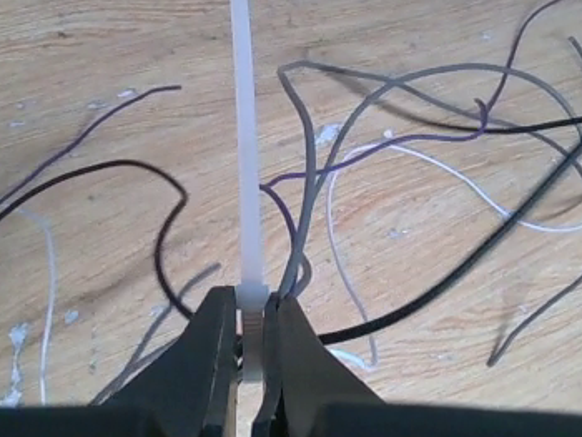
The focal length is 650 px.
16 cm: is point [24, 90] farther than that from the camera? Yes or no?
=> Yes
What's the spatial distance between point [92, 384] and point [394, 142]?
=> 20.0 cm
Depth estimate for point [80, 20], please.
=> 31.6 cm
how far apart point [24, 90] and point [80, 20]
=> 4.6 cm
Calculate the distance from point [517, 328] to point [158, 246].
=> 20.0 cm
